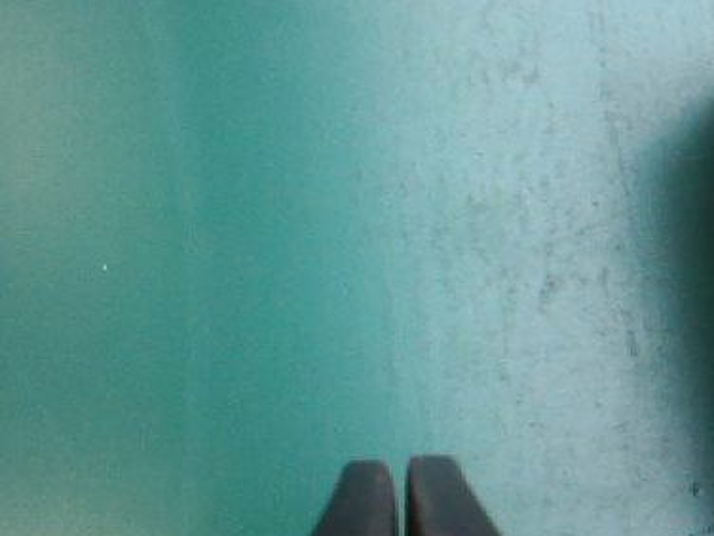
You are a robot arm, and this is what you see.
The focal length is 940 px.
**Question:** How far off is point <469, 111> from whoever took this picture in metres?
**Answer:** 0.337 m

**Question:** How far off is point <154, 320> from whoever took this picture in metres?
**Answer:** 0.323 m

**Question:** Can you tell how far point <625, 111> is from the camera in metres?
**Answer:** 0.333 m

**Question:** Distance of point <713, 493> from the lens in metres?
**Answer:** 0.297 m

**Question:** I need to know: is point <122, 143> over 0.2 m from the camera?
**Answer:** yes

**Question:** Looking at this photo, what's the depth of point <614, 341> in metres?
**Answer:** 0.311 m

**Question:** How far is point <283, 242> from where the picture was taken in metres?
**Answer:** 0.327 m

